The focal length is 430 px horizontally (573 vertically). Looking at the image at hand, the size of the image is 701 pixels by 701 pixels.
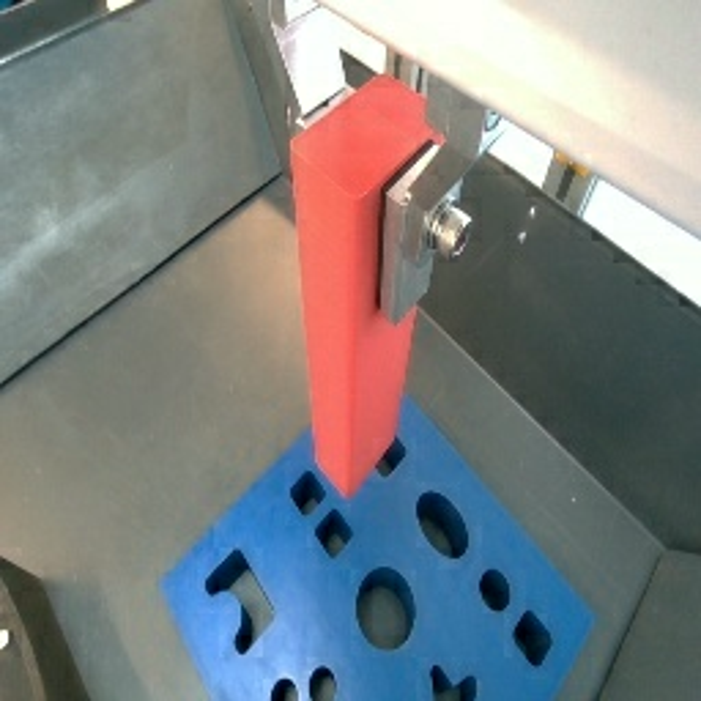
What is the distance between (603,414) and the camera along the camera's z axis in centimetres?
38.1

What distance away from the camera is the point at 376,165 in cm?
11.2

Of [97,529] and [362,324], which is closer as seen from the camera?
[362,324]

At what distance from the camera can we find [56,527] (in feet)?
1.253

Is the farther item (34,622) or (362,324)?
(34,622)

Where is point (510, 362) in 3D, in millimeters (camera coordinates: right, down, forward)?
(171, 10, 433)

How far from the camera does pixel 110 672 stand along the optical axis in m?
0.334

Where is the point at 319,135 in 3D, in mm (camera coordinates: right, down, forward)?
(-6, -44, 117)

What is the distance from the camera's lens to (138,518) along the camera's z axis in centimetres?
38.6

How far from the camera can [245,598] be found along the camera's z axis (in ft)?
1.160

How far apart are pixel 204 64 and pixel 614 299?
1.546 ft

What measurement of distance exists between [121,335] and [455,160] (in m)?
0.460

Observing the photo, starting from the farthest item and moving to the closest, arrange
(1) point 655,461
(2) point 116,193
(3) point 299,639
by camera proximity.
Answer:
(2) point 116,193 → (1) point 655,461 → (3) point 299,639

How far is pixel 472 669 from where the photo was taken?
29.3 cm

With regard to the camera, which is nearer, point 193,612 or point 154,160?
point 193,612

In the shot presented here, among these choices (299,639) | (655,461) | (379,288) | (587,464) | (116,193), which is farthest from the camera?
(116,193)

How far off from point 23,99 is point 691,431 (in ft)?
2.039

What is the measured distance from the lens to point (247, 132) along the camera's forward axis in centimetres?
56.2

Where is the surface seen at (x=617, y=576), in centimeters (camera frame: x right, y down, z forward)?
(23.9, 14.7, 36.7)

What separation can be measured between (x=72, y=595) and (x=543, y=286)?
18.00 inches

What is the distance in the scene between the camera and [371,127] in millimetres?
119

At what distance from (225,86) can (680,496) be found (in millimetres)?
571

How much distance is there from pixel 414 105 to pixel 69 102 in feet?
1.438
